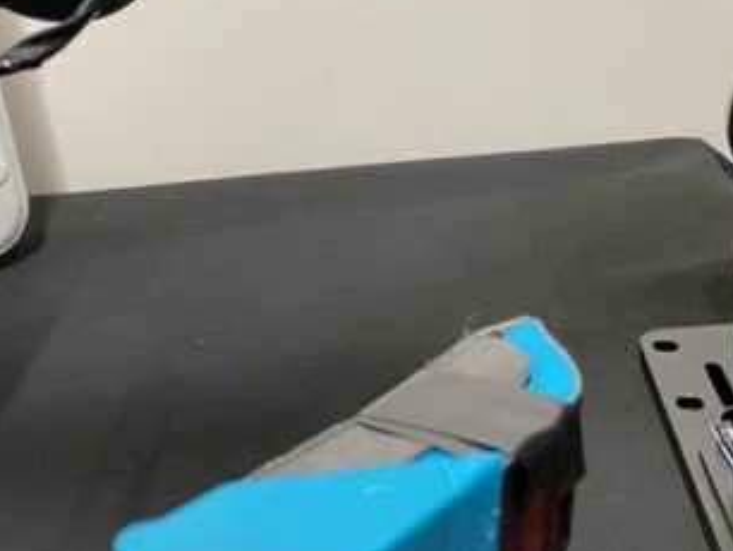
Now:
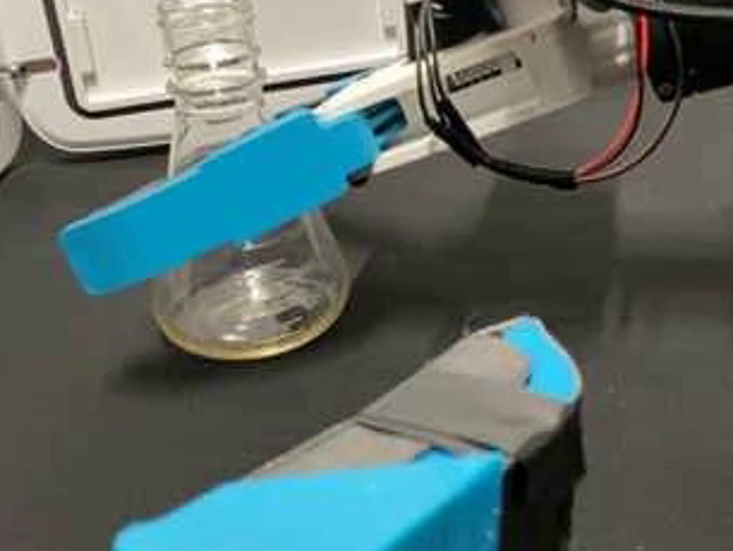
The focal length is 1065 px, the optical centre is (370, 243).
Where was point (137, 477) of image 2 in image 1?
out of view
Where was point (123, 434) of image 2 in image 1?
out of view
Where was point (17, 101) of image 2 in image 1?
out of view
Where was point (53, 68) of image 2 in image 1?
out of view
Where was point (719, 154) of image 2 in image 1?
[278, 297]
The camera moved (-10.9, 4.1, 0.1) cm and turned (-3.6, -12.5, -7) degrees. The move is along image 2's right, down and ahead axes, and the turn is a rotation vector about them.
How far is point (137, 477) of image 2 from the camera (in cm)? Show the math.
Match in image 1: out of view, so can't triangulate
Estimated depth ≈ 35.4 cm
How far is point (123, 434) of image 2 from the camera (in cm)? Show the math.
Match in image 1: out of view, so can't triangulate
Estimated depth ≈ 37.8 cm
